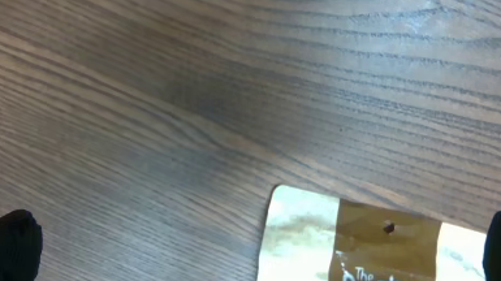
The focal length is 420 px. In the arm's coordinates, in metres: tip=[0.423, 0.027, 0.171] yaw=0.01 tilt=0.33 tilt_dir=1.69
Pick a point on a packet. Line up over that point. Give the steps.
Packet: pixel (357, 259)
Spot straight below the gripper: (265, 103)
Offset right in the picture: about 0.063 m
Offset up in the picture: about -0.105 m
Picture right, in the arm's axes = (cos(yaw), sin(yaw)) = (cos(0.01), sin(0.01)) = (1.000, 0.010)
Picture up, in the arm's axes = (-sin(yaw), cos(yaw)) = (-0.010, 1.000)
Move = offset right * picture right + offset up * picture up = 0.063 * (1.000, 0.010) + (-0.105) * (-0.010, 1.000) = (0.064, -0.104) m
Target = tip + move = (0.423, 0.027) + (0.064, -0.104) = (0.487, -0.077) m
Distance to move = sqrt(0.064^2 + (-0.104)^2) = 0.122 m
Already lined up (within 0.02 m)? 0.122 >= 0.02, so no
